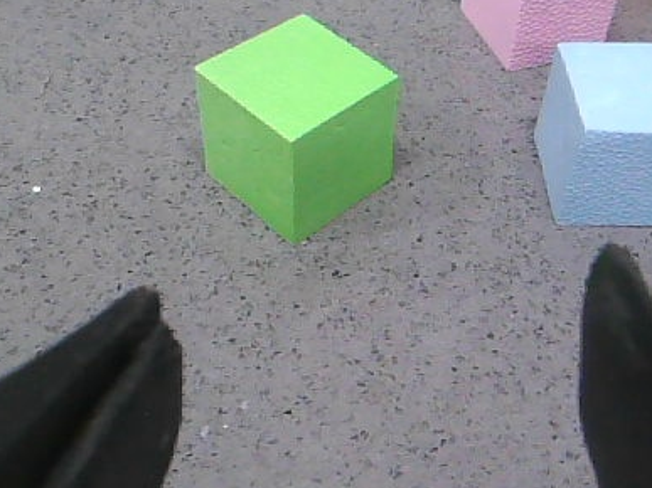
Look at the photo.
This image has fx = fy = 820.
**From the camera, how far is the green cube at (x=299, y=122)?
Options: 454 millimetres | 316 millimetres**
316 millimetres

**What distance is the spot at (x=261, y=63) from the camera at?
Options: 114 millimetres | 236 millimetres | 338 millimetres | 164 millimetres**
338 millimetres

**The spot at (x=624, y=317) or the spot at (x=187, y=108): which one is nearer the camera?
Options: the spot at (x=624, y=317) | the spot at (x=187, y=108)**
the spot at (x=624, y=317)

**Let me know the depth of the spot at (x=486, y=167).
Options: 674 millimetres | 2033 millimetres | 388 millimetres | 1171 millimetres**
388 millimetres

**Need depth of the spot at (x=625, y=265) from the camera.
Options: 105 millimetres | 11 millimetres | 23 millimetres | 49 millimetres**
105 millimetres

**Taking depth into account, what's the distance between the spot at (x=187, y=108) and the green cube at (x=299, y=122)?
Options: 161 millimetres | 114 millimetres | 227 millimetres**
114 millimetres

